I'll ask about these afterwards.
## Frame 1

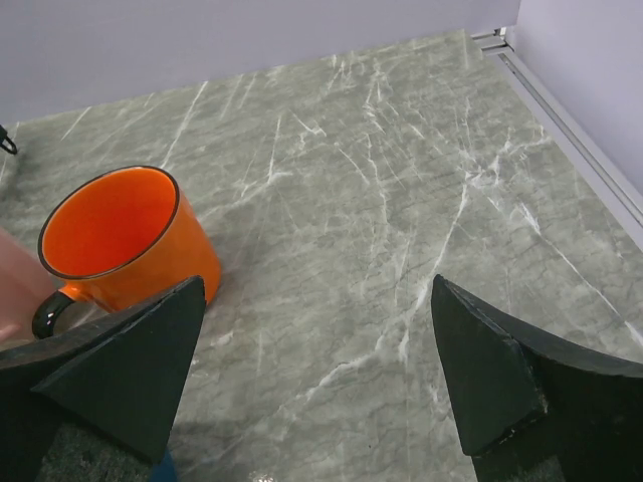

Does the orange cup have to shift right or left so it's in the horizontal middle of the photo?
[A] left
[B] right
B
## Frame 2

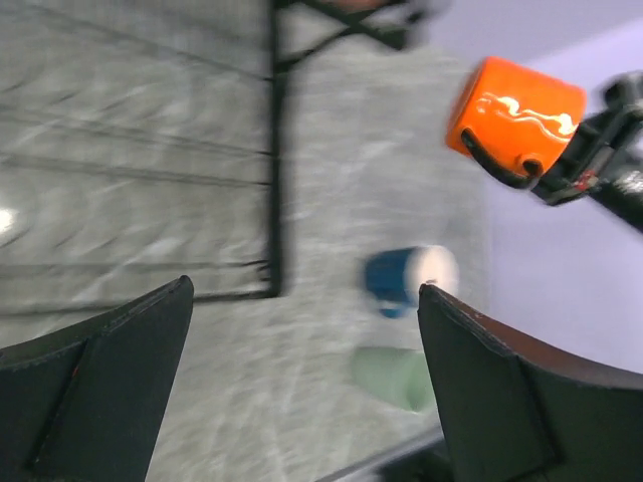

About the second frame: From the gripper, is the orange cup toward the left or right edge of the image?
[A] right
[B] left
A
